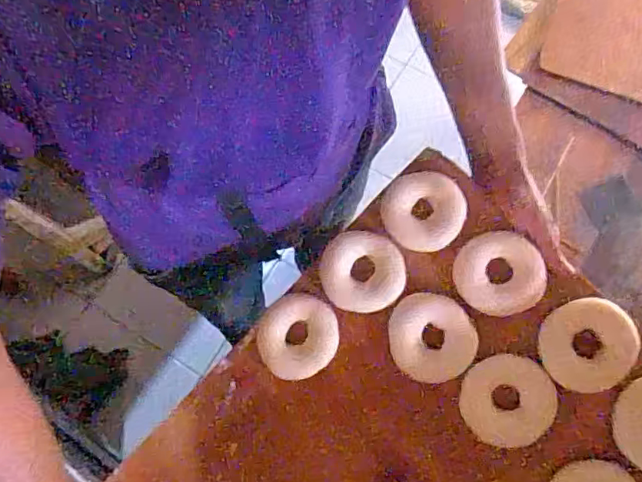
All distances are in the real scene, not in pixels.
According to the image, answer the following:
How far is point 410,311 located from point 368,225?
107mm

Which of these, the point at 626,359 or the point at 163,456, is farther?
the point at 163,456

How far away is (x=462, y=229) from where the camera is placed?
60.7cm

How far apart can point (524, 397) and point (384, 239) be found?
0.22 meters

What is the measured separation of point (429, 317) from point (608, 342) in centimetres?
18.4

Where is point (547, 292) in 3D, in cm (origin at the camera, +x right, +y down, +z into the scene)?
(24.4, 5.6, 57.6)

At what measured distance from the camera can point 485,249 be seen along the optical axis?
0.59m

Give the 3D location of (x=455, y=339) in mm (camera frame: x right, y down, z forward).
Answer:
(146, 107, 582)

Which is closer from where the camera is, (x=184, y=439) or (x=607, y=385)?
(x=607, y=385)

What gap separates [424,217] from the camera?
23.58 inches

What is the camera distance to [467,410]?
574 millimetres

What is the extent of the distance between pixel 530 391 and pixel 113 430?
452 mm

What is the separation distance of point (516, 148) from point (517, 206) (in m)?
0.06

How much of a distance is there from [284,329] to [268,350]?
29 millimetres

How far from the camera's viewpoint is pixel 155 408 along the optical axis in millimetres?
605

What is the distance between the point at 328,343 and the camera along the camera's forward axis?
0.59m

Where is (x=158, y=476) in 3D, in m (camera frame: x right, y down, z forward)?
(-0.182, 0.263, 0.601)

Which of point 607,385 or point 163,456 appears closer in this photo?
point 607,385

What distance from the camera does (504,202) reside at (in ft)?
1.95

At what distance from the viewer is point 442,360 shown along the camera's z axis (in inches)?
22.80

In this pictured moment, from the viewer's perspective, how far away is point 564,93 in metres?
0.95
